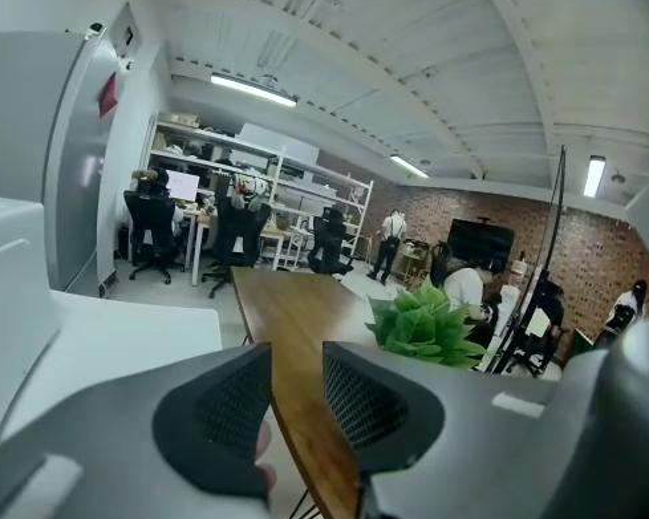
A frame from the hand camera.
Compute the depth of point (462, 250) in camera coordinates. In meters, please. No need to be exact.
approximately 3.71 m
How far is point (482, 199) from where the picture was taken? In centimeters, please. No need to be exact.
approximately 350 cm
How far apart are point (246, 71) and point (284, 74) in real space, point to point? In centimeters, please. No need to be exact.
approximately 56 cm
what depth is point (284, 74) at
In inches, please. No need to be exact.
approximately 81 in
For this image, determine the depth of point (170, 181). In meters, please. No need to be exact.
approximately 1.92 m
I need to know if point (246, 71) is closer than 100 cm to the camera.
no
